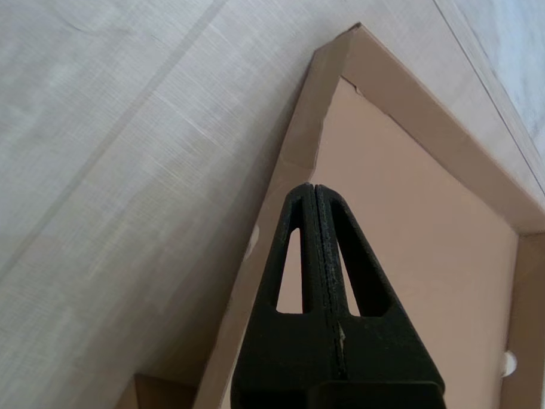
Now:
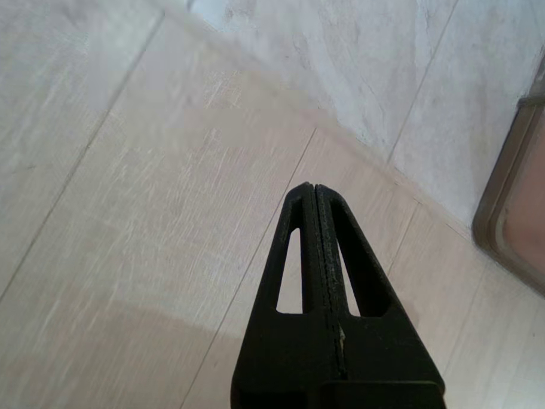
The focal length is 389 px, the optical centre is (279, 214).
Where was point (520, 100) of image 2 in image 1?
out of view
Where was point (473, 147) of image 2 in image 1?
out of view
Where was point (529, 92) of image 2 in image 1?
out of view
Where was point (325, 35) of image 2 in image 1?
out of view
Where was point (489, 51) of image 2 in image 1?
out of view
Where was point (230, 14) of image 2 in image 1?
out of view
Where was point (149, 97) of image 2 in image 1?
out of view
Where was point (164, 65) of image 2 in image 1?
out of view
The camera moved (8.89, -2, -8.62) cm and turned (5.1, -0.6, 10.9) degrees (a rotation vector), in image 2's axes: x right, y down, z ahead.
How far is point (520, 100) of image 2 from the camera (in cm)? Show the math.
In image 1: out of view, so can't triangulate
Depth by eye: about 49.2 cm
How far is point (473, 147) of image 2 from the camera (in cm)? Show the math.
In image 1: out of view, so can't triangulate
Depth by eye: about 46.3 cm
